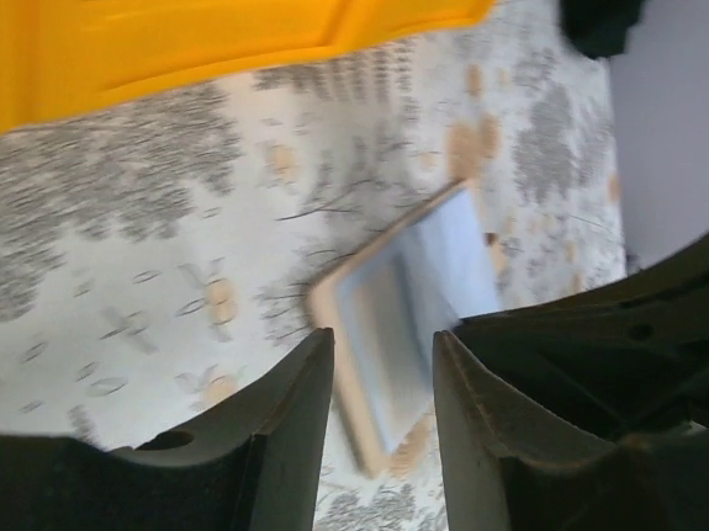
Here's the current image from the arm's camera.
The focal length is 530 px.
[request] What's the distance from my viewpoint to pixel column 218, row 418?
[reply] Pixel column 218, row 418 appears at a camera distance of 8.5 cm.
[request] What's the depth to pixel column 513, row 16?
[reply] The scene depth at pixel column 513, row 16 is 38.7 cm.
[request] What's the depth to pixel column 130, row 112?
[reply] The scene depth at pixel column 130, row 112 is 17.0 cm.
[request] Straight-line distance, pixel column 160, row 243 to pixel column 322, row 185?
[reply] Straight-line distance, pixel column 160, row 243 to pixel column 322, row 185: 8.0 cm.
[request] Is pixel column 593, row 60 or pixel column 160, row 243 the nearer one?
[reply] Of pixel column 593, row 60 and pixel column 160, row 243, the lower depth value goes to pixel column 160, row 243.
